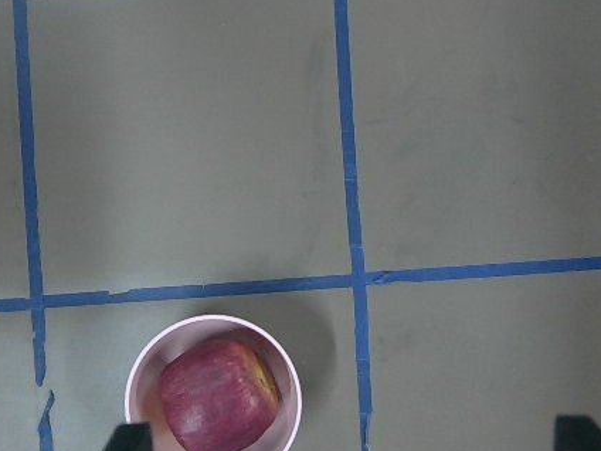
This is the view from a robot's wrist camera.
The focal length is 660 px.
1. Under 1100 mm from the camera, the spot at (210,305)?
yep
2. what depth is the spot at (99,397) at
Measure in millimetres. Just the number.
507
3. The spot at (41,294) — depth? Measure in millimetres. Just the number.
499
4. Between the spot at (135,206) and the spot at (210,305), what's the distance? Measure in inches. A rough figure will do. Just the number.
4
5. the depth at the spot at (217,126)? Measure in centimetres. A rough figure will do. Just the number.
50
